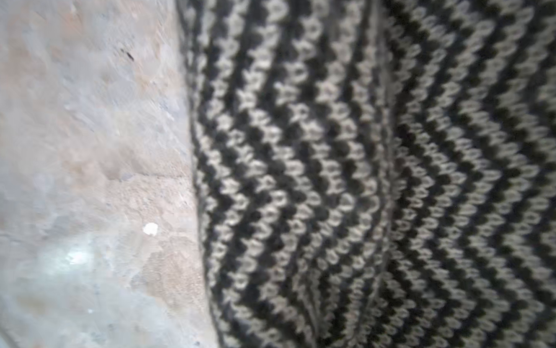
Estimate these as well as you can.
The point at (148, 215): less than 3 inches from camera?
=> no
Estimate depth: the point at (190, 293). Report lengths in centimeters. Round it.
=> roughly 14 centimeters
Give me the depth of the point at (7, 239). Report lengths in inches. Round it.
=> roughly 7 inches
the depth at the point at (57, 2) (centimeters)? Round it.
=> roughly 15 centimeters
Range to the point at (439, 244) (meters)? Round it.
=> roughly 0.09 meters
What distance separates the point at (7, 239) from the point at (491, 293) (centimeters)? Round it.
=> roughly 26 centimeters
